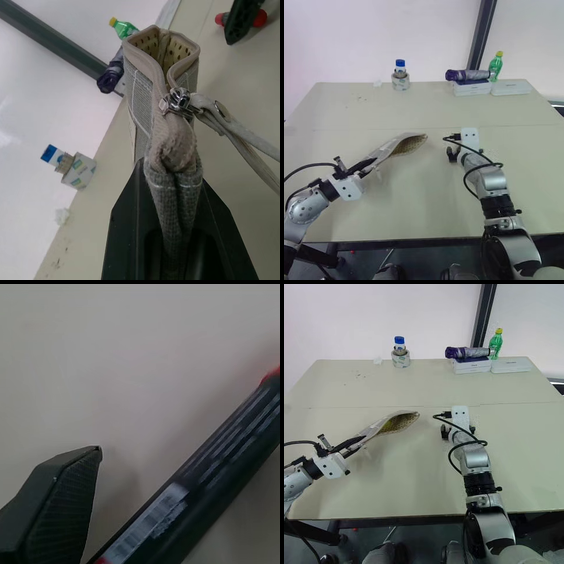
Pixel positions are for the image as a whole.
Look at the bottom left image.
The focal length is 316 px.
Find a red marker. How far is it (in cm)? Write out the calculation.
Location: (213, 487)
Edge pixels: (188, 459), (232, 501)
Size in pixels = sqrt((232 - 188)**2 + (501 - 459)**2) = 61 px
True size ~ 1.7 cm
Distance from the camera = focal length * true size / size in pixels = 316 * 1.7 / 61 = 8.8 cm
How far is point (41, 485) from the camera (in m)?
0.067
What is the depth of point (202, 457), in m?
0.089
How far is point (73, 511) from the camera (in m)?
0.074
